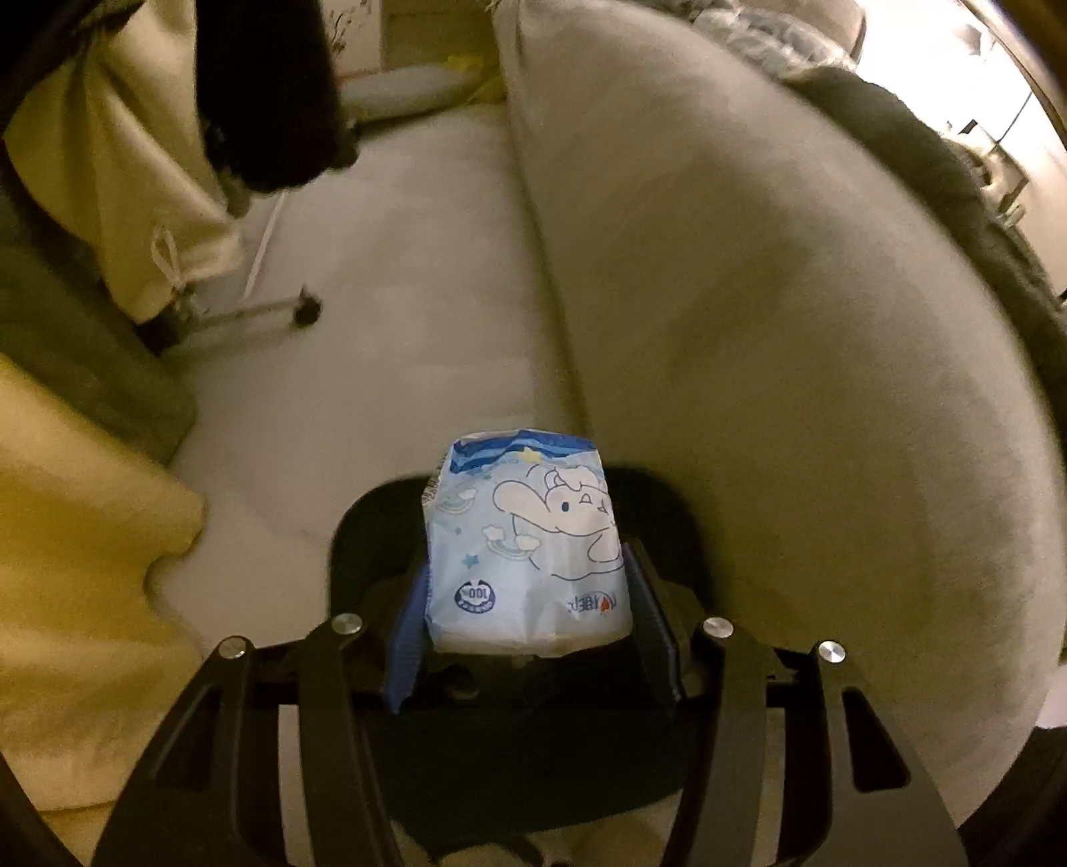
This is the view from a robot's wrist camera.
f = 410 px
To grasp the blue-and-white tissue pack, the gripper must open about 5 cm.
The depth at the blue-and-white tissue pack is 11 cm.
